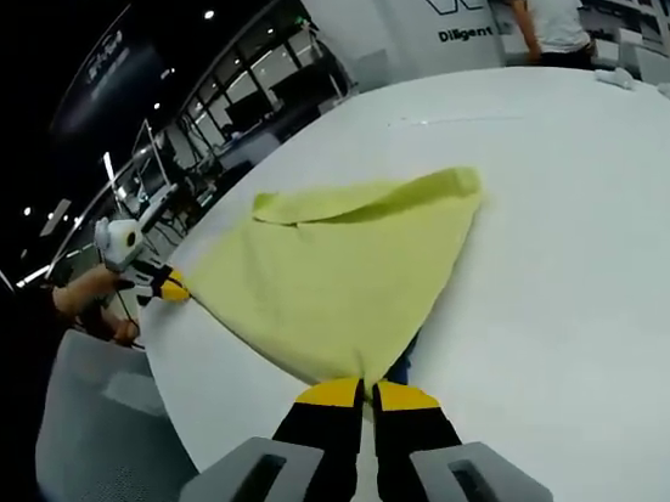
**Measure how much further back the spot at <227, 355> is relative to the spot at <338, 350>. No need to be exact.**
about 0.07 m

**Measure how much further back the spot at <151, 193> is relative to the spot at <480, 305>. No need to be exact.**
about 0.61 m

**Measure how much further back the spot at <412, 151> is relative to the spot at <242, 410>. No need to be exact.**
about 0.17 m

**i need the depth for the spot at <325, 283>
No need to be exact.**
about 0.20 m

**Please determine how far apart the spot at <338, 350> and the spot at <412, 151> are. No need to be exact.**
about 0.29 m

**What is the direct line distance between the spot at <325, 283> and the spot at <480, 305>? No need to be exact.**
about 0.12 m

